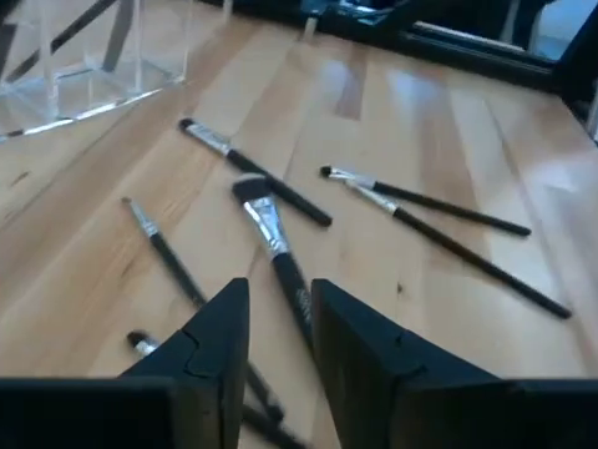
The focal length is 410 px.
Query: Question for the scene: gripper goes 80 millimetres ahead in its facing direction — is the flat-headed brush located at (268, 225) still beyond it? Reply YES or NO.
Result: YES
